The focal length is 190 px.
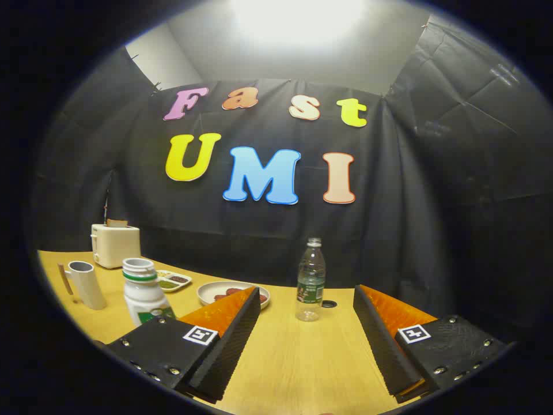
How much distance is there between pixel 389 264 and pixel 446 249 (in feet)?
0.964

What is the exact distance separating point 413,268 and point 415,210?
12.31 inches

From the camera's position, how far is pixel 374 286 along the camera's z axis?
29.83 inches

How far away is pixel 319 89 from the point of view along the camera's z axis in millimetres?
924

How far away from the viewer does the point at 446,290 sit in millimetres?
454

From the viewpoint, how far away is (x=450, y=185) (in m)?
0.515

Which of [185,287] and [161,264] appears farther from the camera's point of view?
[161,264]

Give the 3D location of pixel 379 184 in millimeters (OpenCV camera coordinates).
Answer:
(499, -134, 818)

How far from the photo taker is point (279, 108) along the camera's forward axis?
89.3 centimetres

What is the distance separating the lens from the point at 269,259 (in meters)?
0.803

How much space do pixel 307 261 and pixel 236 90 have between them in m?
1.121

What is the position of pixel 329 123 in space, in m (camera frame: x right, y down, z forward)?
(0.265, -0.520, 0.890)

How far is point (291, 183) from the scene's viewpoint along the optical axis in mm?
844

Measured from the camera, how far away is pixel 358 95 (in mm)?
914

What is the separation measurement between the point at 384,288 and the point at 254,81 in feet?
5.024

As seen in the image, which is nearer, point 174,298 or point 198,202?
point 174,298

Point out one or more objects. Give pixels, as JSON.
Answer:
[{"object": "toaster", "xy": [114, 245]}, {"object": "table", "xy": [293, 357]}]

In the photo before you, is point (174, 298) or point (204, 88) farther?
point (204, 88)
